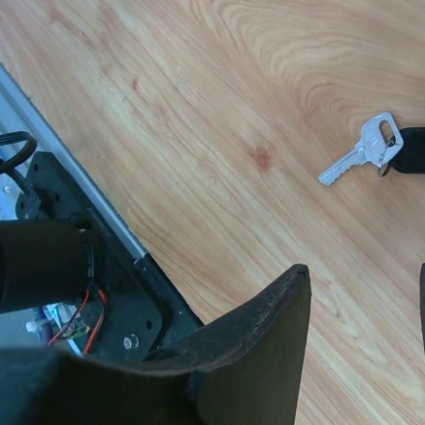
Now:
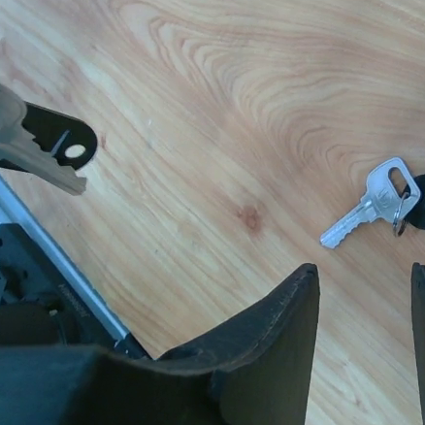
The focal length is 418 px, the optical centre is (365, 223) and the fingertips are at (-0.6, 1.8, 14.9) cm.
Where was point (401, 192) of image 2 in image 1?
[387, 141]
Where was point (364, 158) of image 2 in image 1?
[360, 111]
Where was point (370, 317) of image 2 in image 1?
[353, 244]
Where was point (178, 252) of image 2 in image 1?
[195, 184]
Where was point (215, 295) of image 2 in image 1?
[226, 222]
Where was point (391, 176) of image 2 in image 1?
[381, 127]
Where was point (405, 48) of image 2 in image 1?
[401, 20]
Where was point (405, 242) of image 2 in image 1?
[387, 182]
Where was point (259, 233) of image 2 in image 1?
[268, 170]
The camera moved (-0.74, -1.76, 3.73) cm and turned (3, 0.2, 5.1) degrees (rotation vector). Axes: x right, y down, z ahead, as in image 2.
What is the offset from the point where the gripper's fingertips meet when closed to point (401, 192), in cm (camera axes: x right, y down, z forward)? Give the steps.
Same point in image 1: (387, 141)
Lens distortion: small
Corrected for the turn = (387, 141) rotated by (-3, -0.2, -5.1) degrees = (379, 162)
Shift in y = 162 - 192 = -30 px
Pixels from centre = 162 - 223 = -61 px
Depth = (focal length * move down - pixels from centre * move ahead) / shift = (418 * (-1.76) - (-61) * 3.73) / (-30) = (-735.68 - (-227.53)) / (-30) = -508.15 / (-30) = 16.9 cm
Right of the camera = (x - centre x) * depth / focal length = (401 - 365) * 16.9 / 418 = 1.5 cm
Down from the camera = (y - centre y) * depth / focal length = (192 - 223) * 16.9 / 418 = -1.3 cm
From the fingertips = (right, down, depth) - fingertips = (1.5, -1.3, 16.9) - (-0.6, 1.8, 14.9) = (2.1, -3.1, 2.0) cm
Between the fingers? no
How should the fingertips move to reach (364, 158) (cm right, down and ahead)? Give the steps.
Same point in image 1: (360, 111)
Lens distortion: small
Corrected for the turn = (360, 111) rotated by (-3, -0.2, -5.1) degrees = (350, 135)
Shift in y = 135 - 158 = -23 px
Pixels from centre = 135 - 223 = -88 px
Depth = (focal length * move down - pixels from centre * move ahead) / shift = (418 * (-1.76) - (-88) * 3.73) / (-23) = (-735.68 - (-328.24)) / (-23) = -407.44 / (-23) = 17.7 cm
Right of the camera = (x - centre x) * depth / focal length = (364 - 365) * 17.7 / 418 = 0.0 cm
Down from the camera = (y - centre y) * depth / focal length = (158 - 223) * 17.7 / 418 = -2.8 cm
From the fingertips = (right, down, depth) - fingertips = (0.0, -2.8, 17.7) - (-0.6, 1.8, 14.9) = (0.6, -4.6, 2.8) cm
Between the fingers? no
